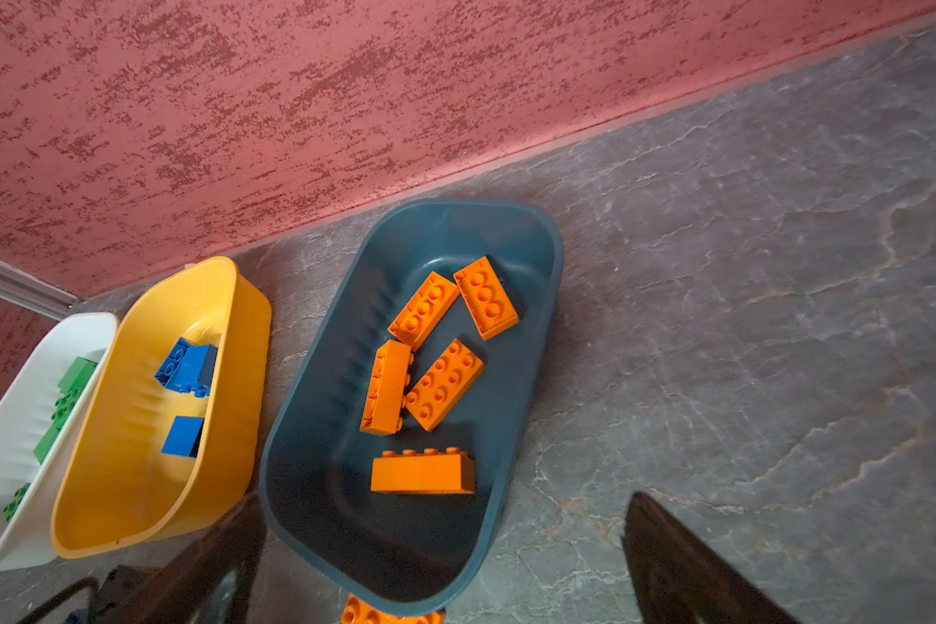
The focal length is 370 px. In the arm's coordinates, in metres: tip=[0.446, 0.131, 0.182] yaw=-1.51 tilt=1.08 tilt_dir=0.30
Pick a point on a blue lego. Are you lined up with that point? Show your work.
Blue lego: at (185, 433)
Going straight down, the gripper lands at: (546, 539)
Gap right in the picture ≈ -0.299 m
Gap up in the picture ≈ 0.083 m
Picture right, in the arm's axes = (cos(yaw), sin(yaw)) = (cos(-1.51), sin(-1.51)) = (0.061, -0.998)
Picture up, in the arm's axes = (-sin(yaw), cos(yaw)) = (0.998, 0.061)
Move = gap right · picture right + gap up · picture up = -0.299 · (0.061, -0.998) + 0.083 · (0.998, 0.061) = (0.065, 0.303) m
Target = tip + move = (0.446, 0.131) + (0.065, 0.303) = (0.511, 0.434) m
Length of the move = √(0.065² + 0.303²) = 0.310 m
Lined up (within 0.02 m)? 0.310 ≥ 0.02, so no
